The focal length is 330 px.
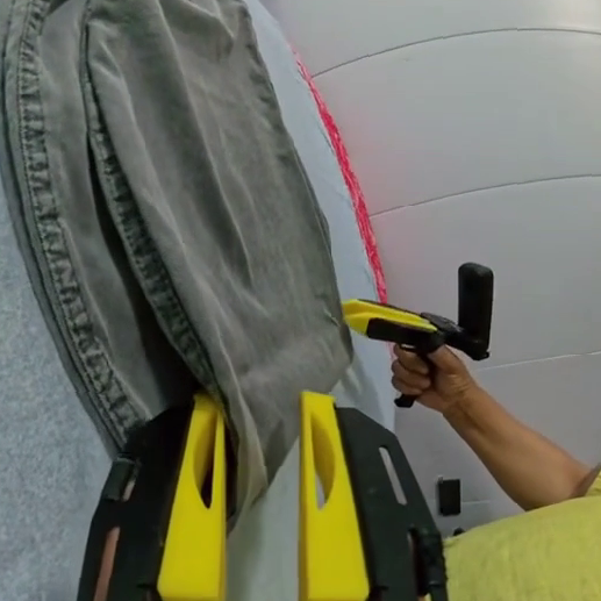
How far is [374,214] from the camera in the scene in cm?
150.7

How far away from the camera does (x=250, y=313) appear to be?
30.5 centimetres

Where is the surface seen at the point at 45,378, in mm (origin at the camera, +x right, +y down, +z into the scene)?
(-126, 30, 128)

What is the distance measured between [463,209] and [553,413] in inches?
42.23

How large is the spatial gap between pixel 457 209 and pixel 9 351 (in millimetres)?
1572

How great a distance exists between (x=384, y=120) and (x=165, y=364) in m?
1.579

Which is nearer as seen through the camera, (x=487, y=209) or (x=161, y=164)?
(x=161, y=164)

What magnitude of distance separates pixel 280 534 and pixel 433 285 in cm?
138.3

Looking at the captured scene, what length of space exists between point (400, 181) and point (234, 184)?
1.286m

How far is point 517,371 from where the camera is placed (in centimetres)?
138.1

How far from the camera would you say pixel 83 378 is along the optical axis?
13.8 centimetres

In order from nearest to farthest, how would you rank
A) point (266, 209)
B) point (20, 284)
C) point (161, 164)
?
point (20, 284), point (161, 164), point (266, 209)

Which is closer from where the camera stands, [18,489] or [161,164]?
[18,489]

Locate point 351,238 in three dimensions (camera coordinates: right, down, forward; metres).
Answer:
(0.145, -0.178, 0.948)

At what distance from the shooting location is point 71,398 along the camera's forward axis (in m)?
0.137

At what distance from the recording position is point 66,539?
0.102 metres

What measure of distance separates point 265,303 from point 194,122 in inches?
7.42

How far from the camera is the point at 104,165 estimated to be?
0.169 meters

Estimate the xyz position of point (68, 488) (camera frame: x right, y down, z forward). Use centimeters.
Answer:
(-11.5, 8.5, 11.5)

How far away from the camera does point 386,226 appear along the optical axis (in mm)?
1495

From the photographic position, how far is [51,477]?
0.362 feet

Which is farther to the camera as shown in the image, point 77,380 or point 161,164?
point 161,164

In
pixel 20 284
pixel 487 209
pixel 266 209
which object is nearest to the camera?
pixel 20 284
